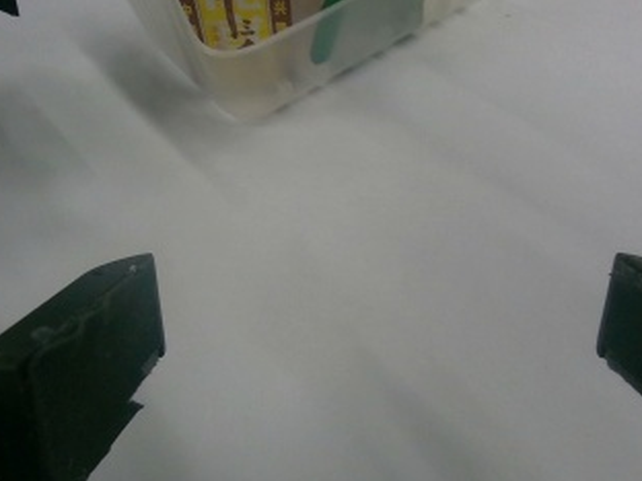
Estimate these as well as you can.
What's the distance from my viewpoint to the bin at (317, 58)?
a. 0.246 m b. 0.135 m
a.
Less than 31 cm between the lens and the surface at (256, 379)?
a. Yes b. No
a.
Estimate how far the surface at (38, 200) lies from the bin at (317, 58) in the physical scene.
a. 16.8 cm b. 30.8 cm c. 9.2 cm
a.
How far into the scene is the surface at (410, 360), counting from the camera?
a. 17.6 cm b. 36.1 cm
a.
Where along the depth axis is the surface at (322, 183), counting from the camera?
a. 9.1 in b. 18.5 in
a.
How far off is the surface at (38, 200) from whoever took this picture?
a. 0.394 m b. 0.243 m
b.
